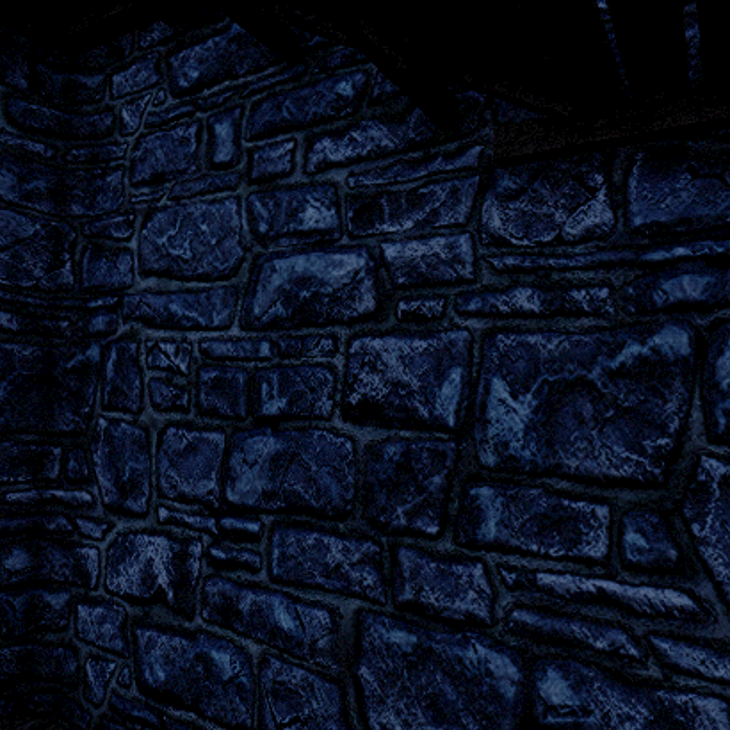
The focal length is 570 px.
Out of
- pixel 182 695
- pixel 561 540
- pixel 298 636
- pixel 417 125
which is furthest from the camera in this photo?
pixel 182 695

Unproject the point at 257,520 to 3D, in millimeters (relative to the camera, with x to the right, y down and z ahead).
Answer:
(-733, 1092, 4114)

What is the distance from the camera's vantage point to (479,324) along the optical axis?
326cm

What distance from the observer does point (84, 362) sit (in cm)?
539

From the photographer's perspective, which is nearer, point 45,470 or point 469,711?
point 469,711

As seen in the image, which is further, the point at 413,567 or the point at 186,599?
the point at 186,599

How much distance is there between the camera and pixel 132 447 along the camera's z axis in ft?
16.2

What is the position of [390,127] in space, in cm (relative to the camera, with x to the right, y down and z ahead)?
(18, -155, 370)

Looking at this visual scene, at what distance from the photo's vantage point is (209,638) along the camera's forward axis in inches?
169

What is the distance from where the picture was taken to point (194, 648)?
4368 mm

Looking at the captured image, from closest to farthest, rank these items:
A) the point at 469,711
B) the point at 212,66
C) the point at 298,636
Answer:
the point at 469,711
the point at 298,636
the point at 212,66

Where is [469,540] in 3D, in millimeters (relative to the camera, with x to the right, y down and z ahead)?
(605, 999, 3202)

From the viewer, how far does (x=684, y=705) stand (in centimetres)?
253

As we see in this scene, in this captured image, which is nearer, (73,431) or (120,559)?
(120,559)

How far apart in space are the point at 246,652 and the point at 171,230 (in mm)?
3272

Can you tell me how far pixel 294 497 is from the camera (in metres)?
3.94

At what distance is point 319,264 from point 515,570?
2322mm

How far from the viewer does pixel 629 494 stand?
273 centimetres

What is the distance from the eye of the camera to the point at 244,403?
4.26 meters

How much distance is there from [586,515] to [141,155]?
181 inches

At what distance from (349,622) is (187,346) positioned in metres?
2.41

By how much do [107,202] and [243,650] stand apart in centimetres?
394

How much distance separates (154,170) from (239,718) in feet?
14.1
